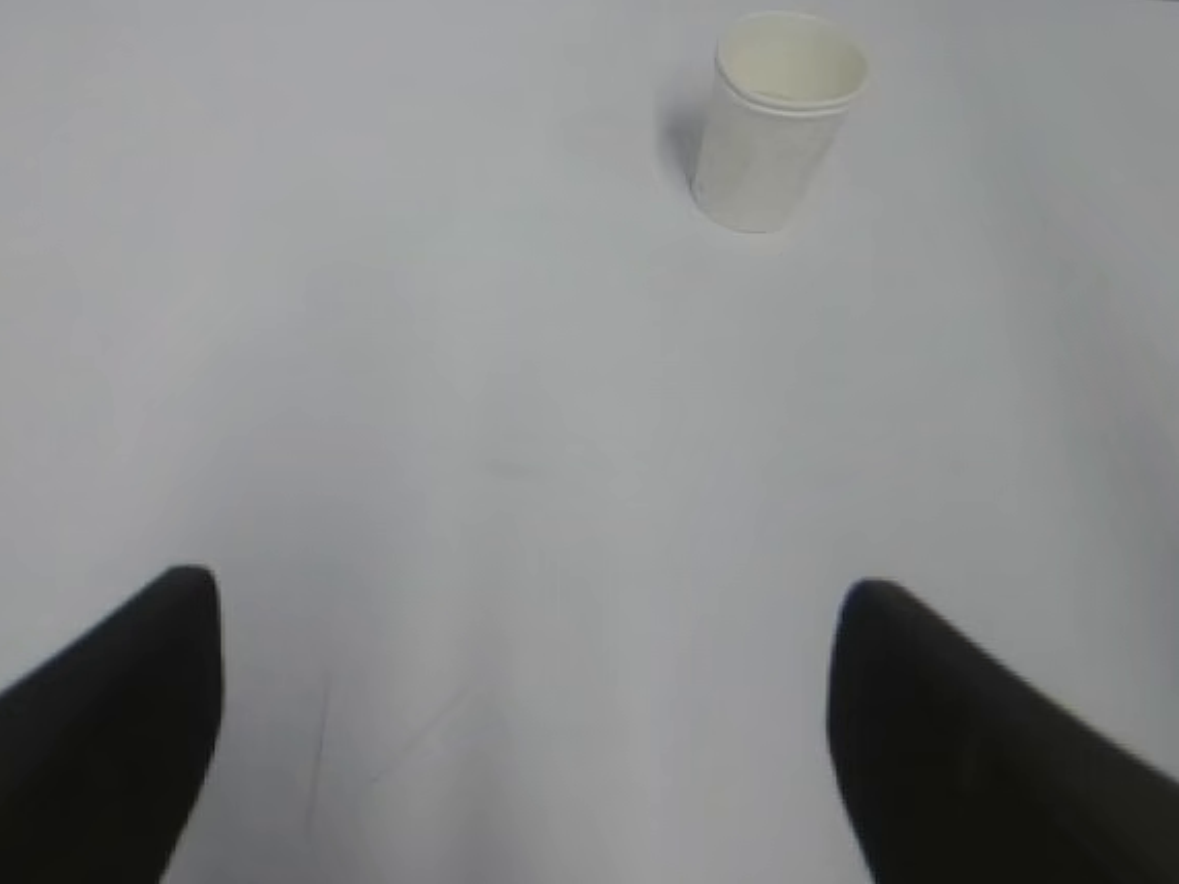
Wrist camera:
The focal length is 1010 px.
The width across the paper cup works out to 0.06 m.
As far as I can tell, the paper cup is 0.48 m from the camera.
The longest side of the paper cup is approximately 0.10 m.
